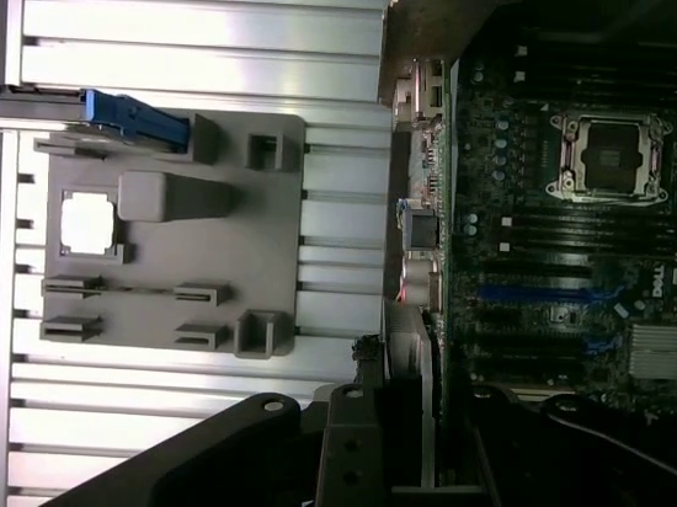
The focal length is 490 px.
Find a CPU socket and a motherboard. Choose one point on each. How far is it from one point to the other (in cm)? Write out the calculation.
CPU socket: at (611, 150), depth ≈ 39.6 cm
Motherboard: at (608, 251), depth ≈ 40.0 cm
Offset in the image plane ≈ 8.3 cm
Depth offset = 40.0 − 39.6 = 0.4 cm
Distance = √(offset in the image plane² + depth offset²) = √(8.3² + 0.4²) = 8.3 cm
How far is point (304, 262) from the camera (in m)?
0.42
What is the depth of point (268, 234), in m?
0.42
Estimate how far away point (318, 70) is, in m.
0.42
